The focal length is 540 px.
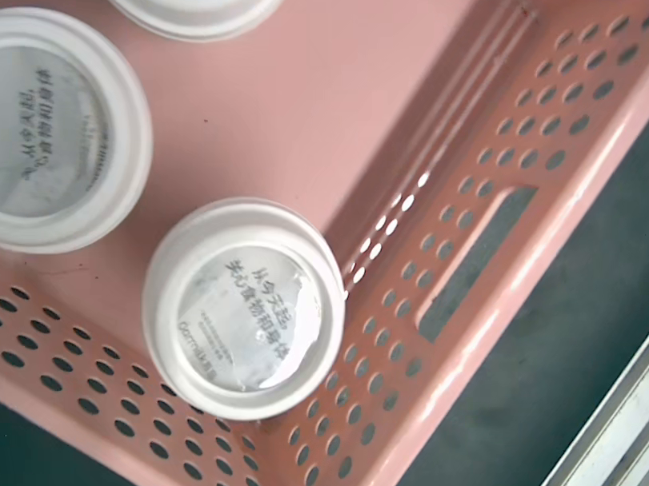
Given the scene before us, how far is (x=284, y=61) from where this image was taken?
0.240 meters

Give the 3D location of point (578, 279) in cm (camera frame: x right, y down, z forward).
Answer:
(13.1, 1.8, 29.6)

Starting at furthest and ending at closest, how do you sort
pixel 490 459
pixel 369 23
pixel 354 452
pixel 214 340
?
pixel 490 459
pixel 369 23
pixel 354 452
pixel 214 340

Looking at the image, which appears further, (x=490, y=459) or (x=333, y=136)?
(x=490, y=459)

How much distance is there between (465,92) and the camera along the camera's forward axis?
26.3 centimetres

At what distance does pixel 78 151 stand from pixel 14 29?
0.036m

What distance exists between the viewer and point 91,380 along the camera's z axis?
0.634ft

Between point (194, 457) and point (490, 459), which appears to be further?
point (490, 459)

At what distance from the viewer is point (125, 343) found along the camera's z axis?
23.8cm

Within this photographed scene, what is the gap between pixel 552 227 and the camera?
19.1 centimetres

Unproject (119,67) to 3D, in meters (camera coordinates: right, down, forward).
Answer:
(-0.063, -0.050, 0.158)

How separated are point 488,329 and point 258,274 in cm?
8.1

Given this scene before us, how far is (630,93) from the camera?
19.2cm

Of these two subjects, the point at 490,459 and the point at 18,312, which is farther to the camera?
the point at 490,459

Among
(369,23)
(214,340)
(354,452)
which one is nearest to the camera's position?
(214,340)

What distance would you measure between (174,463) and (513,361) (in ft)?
0.614

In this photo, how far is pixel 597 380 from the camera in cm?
30.8

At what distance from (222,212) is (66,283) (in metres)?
0.101

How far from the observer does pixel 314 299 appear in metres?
0.179

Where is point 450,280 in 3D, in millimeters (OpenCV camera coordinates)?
(53, 15, 236)

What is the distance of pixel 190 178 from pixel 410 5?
124 millimetres

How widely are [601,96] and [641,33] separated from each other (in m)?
0.026

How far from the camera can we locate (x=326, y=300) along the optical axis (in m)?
0.180
